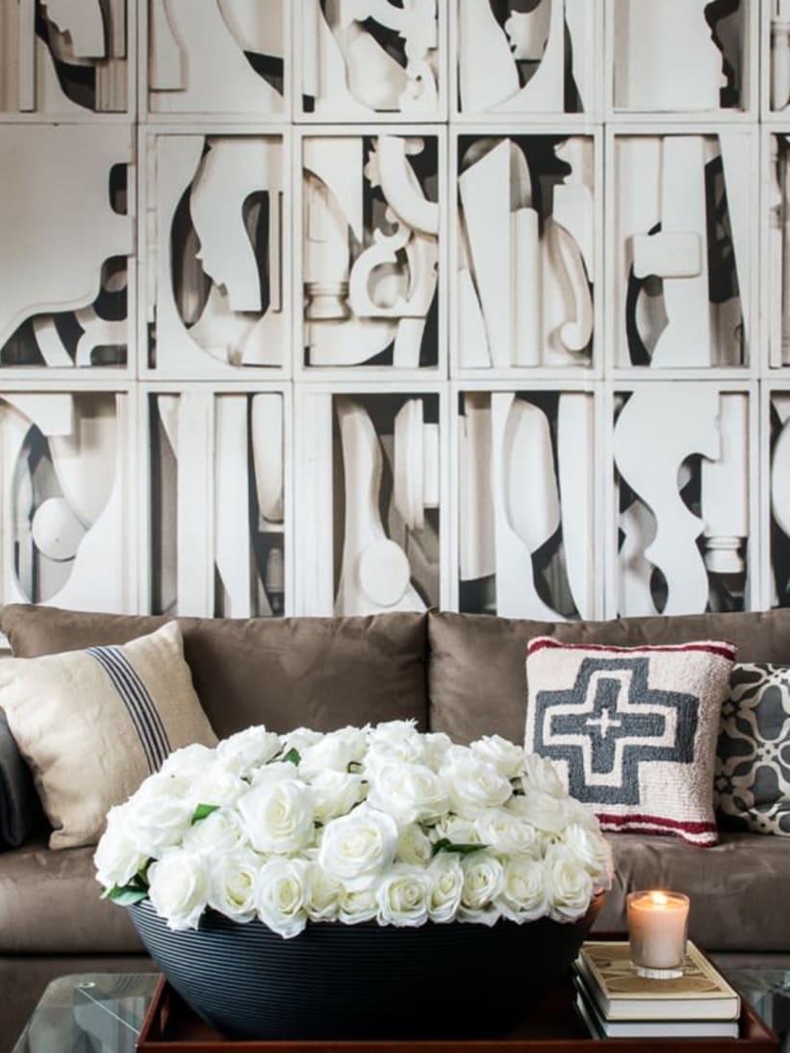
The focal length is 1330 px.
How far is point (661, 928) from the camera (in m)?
1.59
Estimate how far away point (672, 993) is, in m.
1.54
